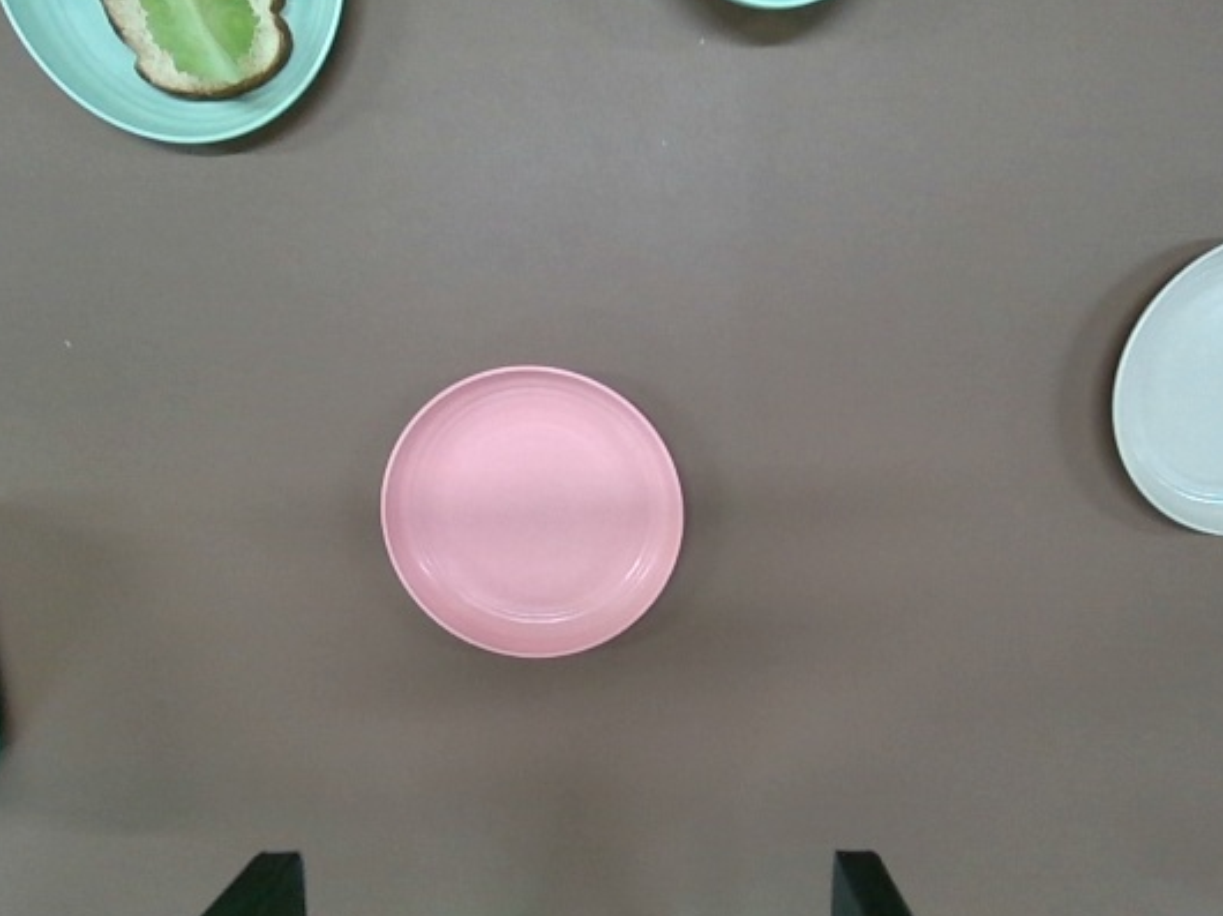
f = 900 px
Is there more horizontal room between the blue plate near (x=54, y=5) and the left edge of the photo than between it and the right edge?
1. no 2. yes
1
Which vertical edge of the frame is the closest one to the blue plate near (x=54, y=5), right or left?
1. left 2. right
1
